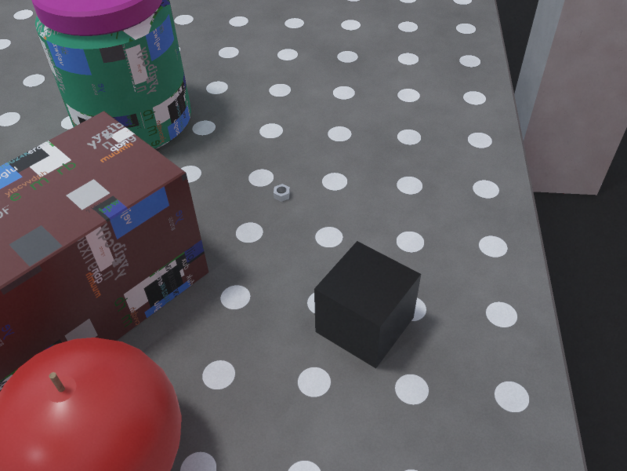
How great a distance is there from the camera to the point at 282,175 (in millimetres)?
412

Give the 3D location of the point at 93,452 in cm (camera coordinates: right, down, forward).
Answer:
(-7.9, 7.8, 22.7)

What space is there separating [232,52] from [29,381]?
1.113 ft

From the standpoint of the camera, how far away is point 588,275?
1472 mm

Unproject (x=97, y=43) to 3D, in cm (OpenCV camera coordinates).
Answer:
(-12.3, -10.9, 36.1)

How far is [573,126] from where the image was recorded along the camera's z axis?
148.8cm

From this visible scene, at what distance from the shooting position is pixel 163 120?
414 millimetres

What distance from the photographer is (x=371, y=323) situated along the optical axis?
29.2cm

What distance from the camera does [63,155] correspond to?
31.0cm

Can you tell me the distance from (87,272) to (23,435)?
0.082 metres

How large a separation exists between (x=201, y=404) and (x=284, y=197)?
0.465ft

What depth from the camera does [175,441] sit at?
25.7cm

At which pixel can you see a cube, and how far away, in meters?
(366, 303), 0.298 meters

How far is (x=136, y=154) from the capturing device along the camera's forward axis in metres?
0.310

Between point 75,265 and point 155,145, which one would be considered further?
point 155,145

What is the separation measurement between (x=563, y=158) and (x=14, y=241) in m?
1.498

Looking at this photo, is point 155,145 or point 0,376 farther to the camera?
point 155,145
